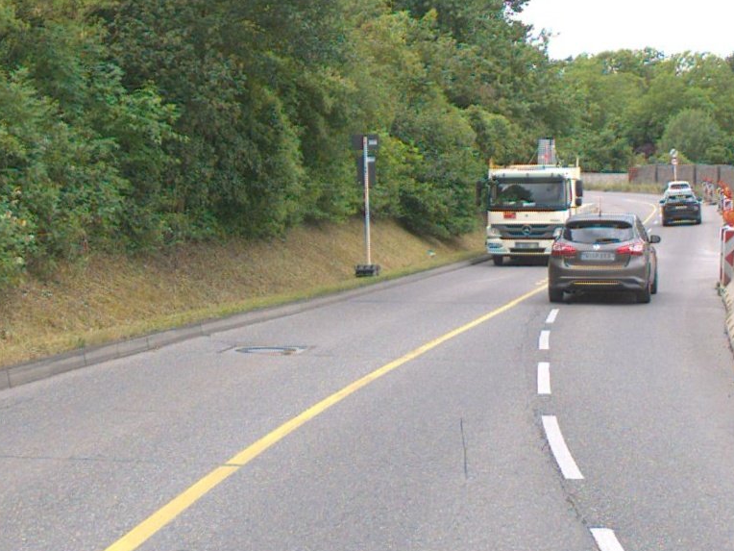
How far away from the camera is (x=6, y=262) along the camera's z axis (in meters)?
19.4

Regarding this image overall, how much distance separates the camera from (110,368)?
50.8ft

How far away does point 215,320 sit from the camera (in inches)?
799

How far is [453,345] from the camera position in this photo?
1838 cm

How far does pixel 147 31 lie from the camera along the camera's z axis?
1014 inches

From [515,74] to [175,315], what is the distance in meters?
44.1

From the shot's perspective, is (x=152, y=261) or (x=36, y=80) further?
(x=152, y=261)

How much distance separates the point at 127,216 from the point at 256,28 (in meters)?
5.48

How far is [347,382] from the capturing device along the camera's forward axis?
14487 mm

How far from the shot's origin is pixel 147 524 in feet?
25.5

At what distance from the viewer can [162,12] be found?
83.6ft

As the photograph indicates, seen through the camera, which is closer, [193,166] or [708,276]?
[193,166]

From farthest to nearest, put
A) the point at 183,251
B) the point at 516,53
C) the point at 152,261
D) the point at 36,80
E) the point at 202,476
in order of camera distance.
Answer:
1. the point at 516,53
2. the point at 183,251
3. the point at 152,261
4. the point at 36,80
5. the point at 202,476

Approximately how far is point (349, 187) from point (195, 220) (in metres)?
10.7

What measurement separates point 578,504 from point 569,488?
42cm

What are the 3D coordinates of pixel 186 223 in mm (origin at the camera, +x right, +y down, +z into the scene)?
(-3169, -869, 27247)

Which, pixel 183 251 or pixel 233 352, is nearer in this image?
pixel 233 352

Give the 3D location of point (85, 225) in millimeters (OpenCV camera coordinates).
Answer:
(-3900, -657, 21439)

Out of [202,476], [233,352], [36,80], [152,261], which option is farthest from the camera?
[152,261]

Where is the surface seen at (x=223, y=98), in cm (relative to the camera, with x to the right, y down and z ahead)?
(-236, -276, 2534)

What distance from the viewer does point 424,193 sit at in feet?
152

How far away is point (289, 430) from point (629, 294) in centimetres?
1823

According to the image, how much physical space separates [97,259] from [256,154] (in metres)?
6.70
